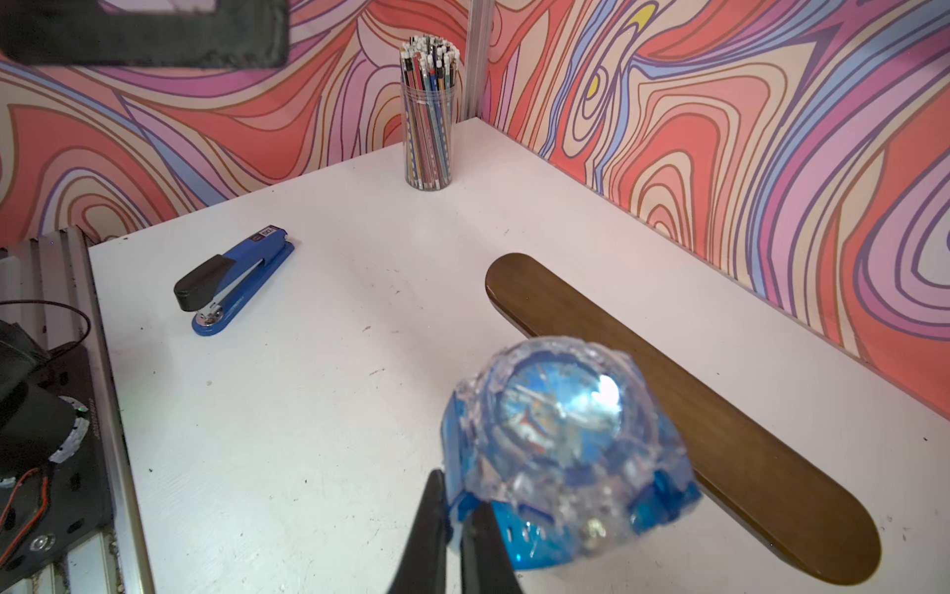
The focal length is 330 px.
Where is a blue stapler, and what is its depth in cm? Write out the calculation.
Position in the image: (215, 289)
Endpoints: (191, 311), (288, 241)
Apparent size = √((288 − 191)² + (311 − 241)²) = 120 px
Actual size ≈ 14.1 cm
Distance = focal length × actual size / apparent size = 330 × 14.1 / 120 = 38.8 cm
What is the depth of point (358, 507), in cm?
28.9
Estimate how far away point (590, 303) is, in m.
0.239
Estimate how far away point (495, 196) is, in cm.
58.3
